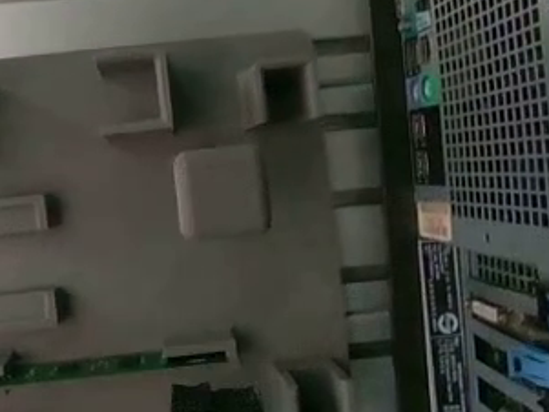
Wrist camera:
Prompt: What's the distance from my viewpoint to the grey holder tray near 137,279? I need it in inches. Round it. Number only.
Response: 14

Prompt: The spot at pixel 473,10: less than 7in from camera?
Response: No.

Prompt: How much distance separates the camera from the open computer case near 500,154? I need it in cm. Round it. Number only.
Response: 29

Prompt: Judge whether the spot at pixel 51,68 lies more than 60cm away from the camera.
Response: No.

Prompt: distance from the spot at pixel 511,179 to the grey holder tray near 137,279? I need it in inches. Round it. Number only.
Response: 7

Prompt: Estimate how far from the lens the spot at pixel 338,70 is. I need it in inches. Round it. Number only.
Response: 15

